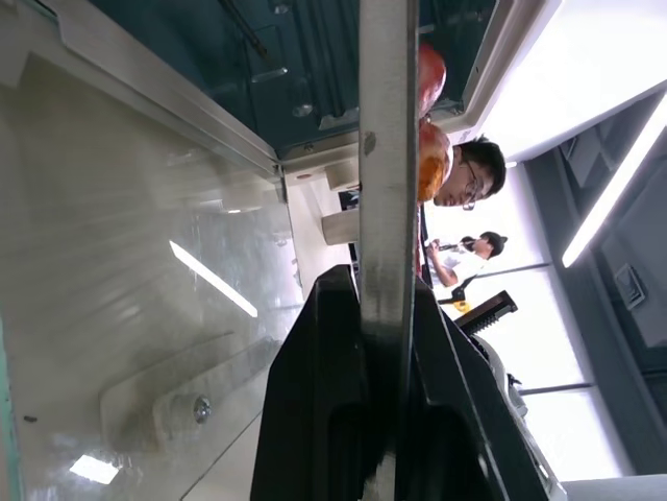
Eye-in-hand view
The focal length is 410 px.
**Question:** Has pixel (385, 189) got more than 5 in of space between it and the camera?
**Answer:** Nope.

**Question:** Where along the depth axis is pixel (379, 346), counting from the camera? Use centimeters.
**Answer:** It's about 6.3 cm away.

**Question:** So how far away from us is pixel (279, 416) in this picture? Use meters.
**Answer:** 0.060 m or so.

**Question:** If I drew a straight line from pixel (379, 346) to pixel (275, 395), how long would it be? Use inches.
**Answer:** Straight line: 0.7 in.

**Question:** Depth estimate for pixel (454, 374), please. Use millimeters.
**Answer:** It's about 61 mm away.

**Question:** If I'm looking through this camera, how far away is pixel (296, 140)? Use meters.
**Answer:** That's 0.314 m.

